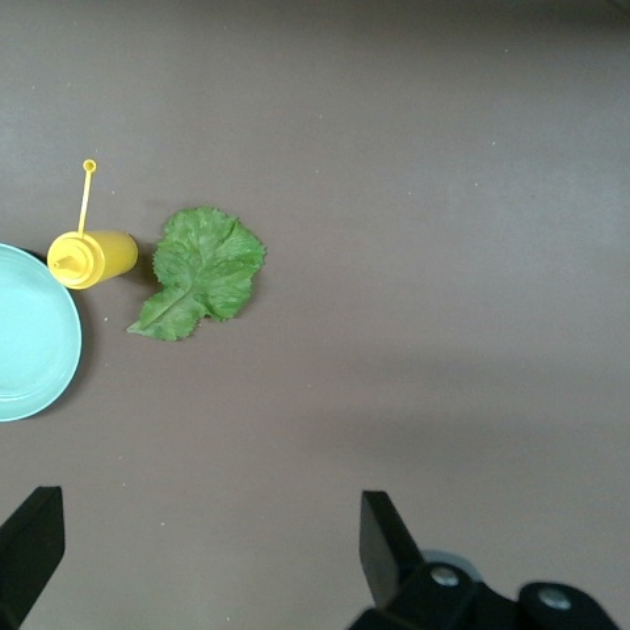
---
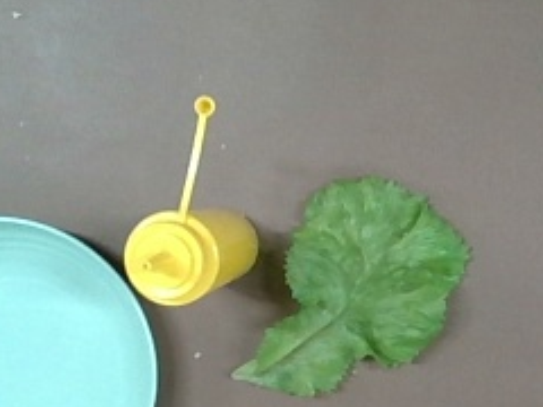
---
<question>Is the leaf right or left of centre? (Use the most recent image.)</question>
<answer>right</answer>
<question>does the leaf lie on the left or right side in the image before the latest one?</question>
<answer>left</answer>
